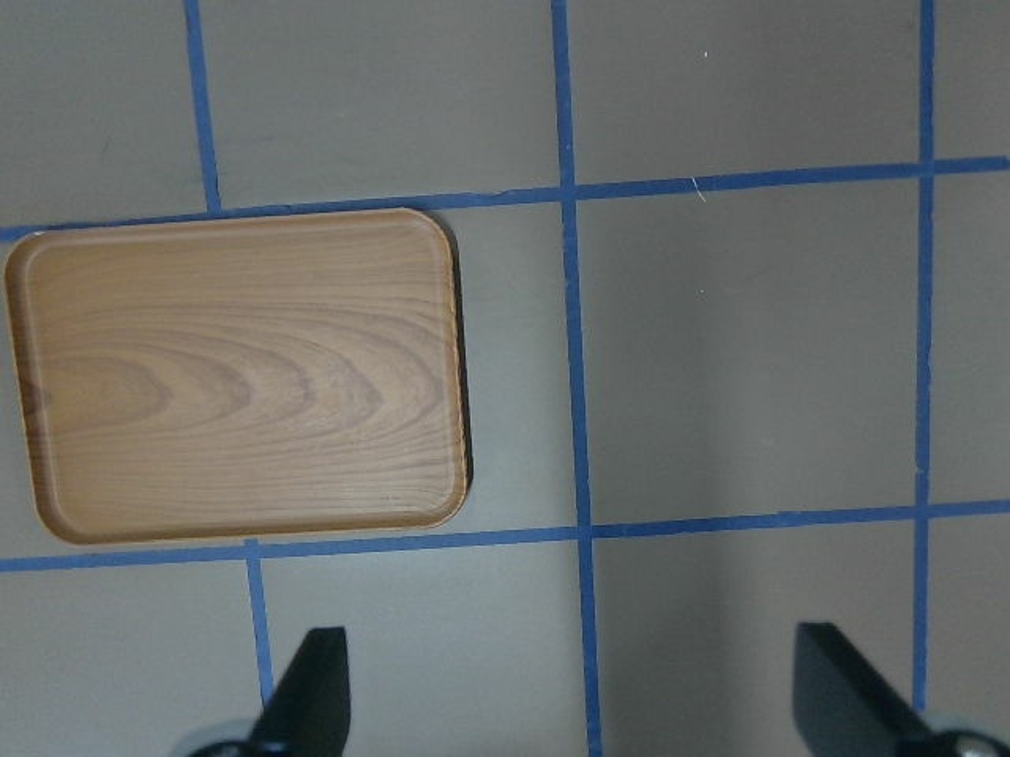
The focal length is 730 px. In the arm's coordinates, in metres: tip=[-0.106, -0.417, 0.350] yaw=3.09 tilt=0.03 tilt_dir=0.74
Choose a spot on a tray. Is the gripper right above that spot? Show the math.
Tray: pixel (250, 374)
Where the gripper would land: (536, 399)
Offset right in the image ≈ -0.201 m
Offset up in the image ≈ 0.020 m
Image right, in the arm's axes = (cos(yaw), sin(yaw)) = (cos(3.09), sin(3.09)) = (-0.999, 0.052)
Image up, in the arm's axes = (-sin(yaw), cos(yaw)) = (-0.052, -0.999)
Move = offset right · image right + offset up · image up = -0.201 · (-0.999, 0.052) + 0.020 · (-0.052, -0.999) = (0.200, -0.030) m
Target = tip + move = (-0.106, -0.417) + (0.200, -0.030) = (0.094, -0.447) m
Length of the move = √(0.200² + (-0.030)²) = 0.202 m
Lined up (within 0.02 m)? 0.202 ≥ 0.02, so no
